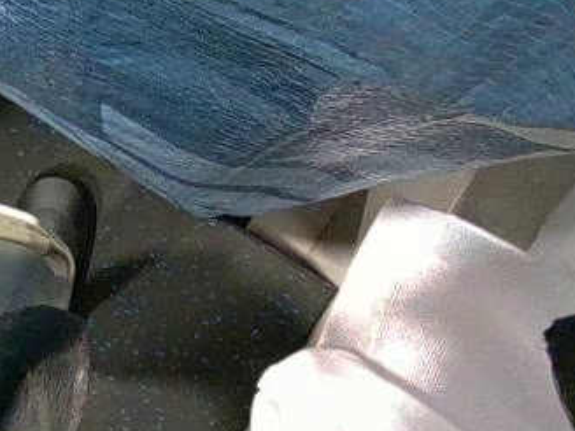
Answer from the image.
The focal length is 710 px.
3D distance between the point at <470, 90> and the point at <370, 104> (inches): 0.9
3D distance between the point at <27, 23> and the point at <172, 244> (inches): 17.8
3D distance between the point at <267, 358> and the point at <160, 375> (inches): 3.8
